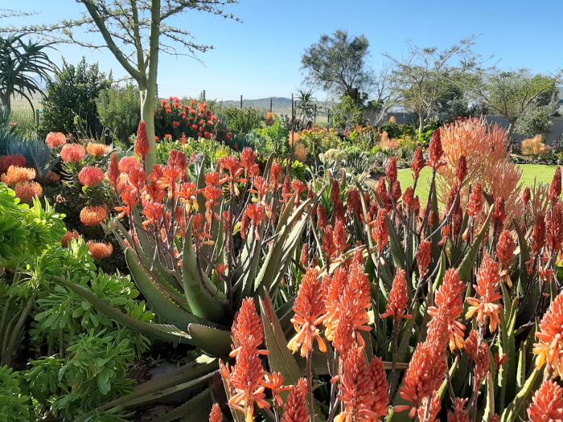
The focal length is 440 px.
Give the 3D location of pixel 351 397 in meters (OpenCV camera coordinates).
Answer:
(0.10, 0.26, 0.61)

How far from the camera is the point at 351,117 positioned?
30.0 meters

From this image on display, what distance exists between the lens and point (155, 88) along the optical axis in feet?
20.7

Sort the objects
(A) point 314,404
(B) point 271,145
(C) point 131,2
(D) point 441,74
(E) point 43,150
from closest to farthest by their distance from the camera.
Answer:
(A) point 314,404 → (E) point 43,150 → (C) point 131,2 → (B) point 271,145 → (D) point 441,74

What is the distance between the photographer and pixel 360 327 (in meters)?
0.76

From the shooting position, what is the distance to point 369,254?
210 cm

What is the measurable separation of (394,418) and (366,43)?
43196 millimetres

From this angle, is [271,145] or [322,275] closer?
[322,275]

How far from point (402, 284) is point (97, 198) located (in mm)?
3072

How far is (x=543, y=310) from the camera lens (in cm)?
182

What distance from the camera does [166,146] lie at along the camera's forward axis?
8062 millimetres

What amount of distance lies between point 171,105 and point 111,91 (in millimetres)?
1622

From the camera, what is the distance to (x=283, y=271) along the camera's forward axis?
6.84 ft

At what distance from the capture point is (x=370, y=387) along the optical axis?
0.62m

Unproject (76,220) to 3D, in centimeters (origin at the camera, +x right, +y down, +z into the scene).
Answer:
(-166, 8, 358)

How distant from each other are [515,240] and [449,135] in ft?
2.42

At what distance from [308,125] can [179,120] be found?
1070 centimetres

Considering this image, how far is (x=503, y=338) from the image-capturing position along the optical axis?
4.73 ft

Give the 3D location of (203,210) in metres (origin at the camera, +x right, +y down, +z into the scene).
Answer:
(-0.47, 0.00, 2.64)

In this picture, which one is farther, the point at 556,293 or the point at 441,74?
the point at 441,74

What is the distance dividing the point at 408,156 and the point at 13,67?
586 inches

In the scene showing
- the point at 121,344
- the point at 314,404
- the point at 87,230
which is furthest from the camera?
the point at 87,230

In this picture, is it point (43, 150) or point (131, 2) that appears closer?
point (43, 150)
